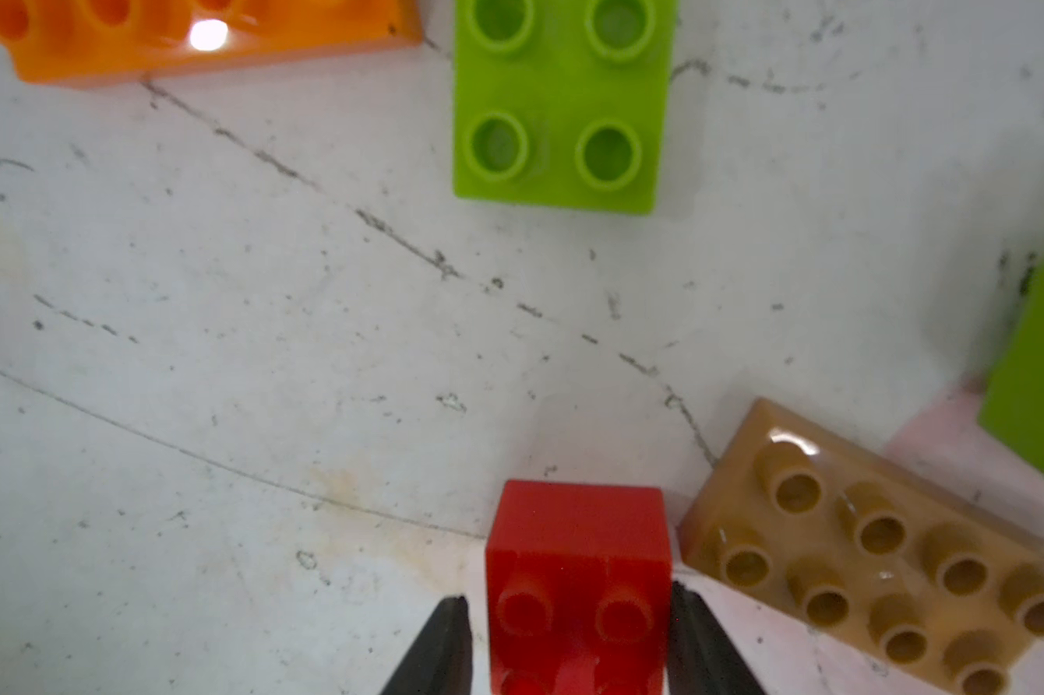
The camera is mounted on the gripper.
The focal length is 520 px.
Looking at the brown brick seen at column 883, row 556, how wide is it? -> 33 mm
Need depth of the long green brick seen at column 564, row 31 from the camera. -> 73 mm
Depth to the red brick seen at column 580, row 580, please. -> 89 mm
